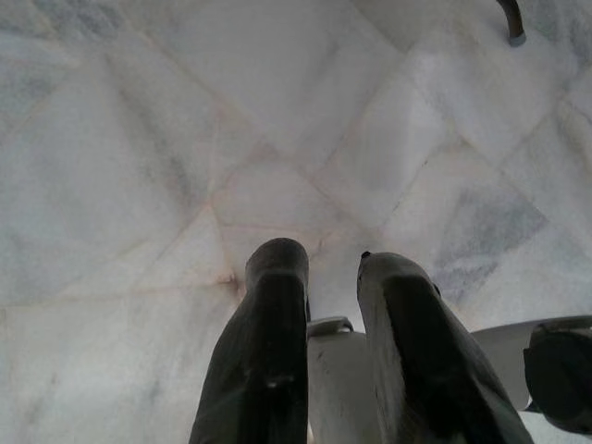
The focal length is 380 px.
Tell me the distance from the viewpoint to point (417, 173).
~68.7cm
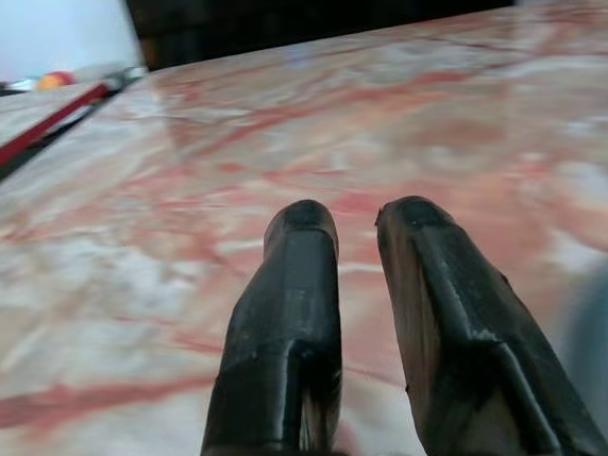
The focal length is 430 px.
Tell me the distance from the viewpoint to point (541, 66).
~45.3cm
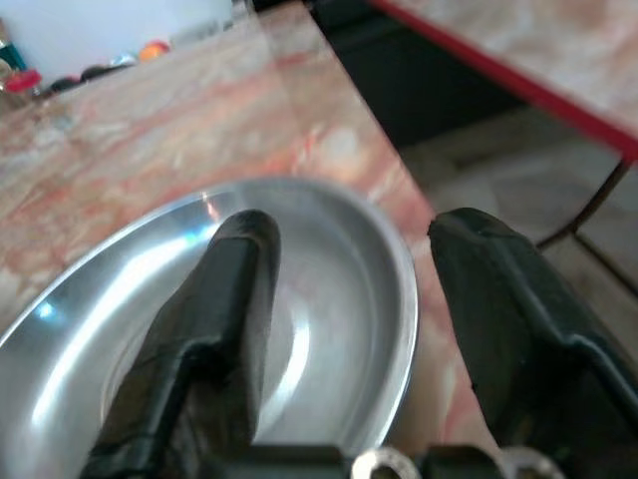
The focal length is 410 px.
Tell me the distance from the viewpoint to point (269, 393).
~15.0cm
